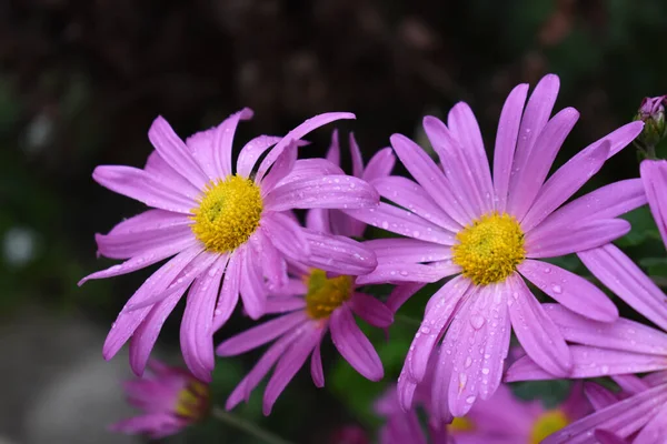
From point (213, 218), how far is the curved petal at (507, 142)?
6.1 cm

From the pink petal at (530, 135), how far is the yellow disc floret at (227, 213)?
6.1 cm

From point (153, 187), how far is point (159, 231)?
1.1 cm

please estimate depth for the yellow disc floret at (227, 213)
23.2 cm

